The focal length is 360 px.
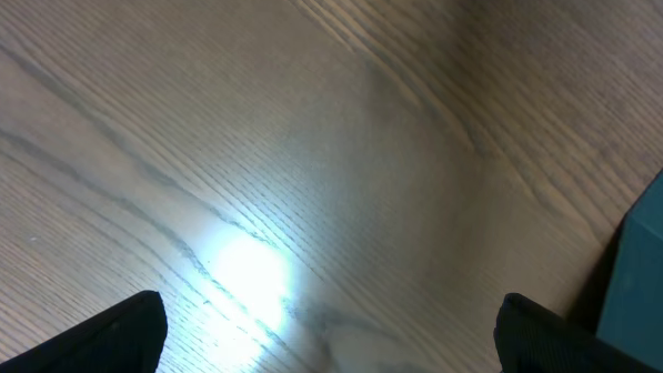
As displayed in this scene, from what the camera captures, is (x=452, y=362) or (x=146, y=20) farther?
(x=452, y=362)

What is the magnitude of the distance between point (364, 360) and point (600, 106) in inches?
12.63

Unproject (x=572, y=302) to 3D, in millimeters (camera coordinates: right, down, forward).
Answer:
(230, 111, 344)

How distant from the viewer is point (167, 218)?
1.095 ft

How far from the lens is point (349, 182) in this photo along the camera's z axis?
0.33m

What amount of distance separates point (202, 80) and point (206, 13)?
5.8 cm

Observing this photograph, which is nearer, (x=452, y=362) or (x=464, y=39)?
(x=464, y=39)

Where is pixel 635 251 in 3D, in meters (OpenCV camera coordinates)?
(0.285, 0.061, 0.338)

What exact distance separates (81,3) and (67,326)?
30.3cm

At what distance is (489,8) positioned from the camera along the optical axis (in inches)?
12.41

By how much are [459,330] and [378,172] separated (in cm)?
17.1

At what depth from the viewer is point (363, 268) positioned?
1.114 ft

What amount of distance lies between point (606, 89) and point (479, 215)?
0.16m

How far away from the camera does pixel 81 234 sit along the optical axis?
0.34 metres

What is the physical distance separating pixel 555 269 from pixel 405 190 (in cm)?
16.2

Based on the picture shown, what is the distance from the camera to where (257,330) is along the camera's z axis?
1.134ft

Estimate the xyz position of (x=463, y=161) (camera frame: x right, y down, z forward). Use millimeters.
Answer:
(120, -23, 329)

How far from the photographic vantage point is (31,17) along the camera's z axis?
314mm

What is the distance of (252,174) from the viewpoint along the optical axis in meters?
0.33

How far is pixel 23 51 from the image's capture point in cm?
31.7
